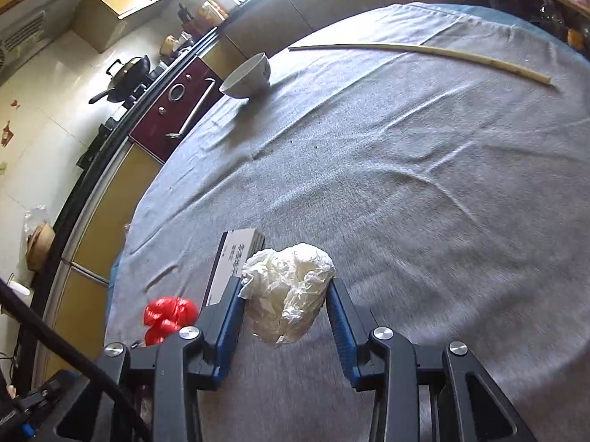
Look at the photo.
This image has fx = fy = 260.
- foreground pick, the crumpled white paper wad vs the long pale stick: The crumpled white paper wad
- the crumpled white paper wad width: 3.9 cm
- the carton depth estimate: 22.9 cm
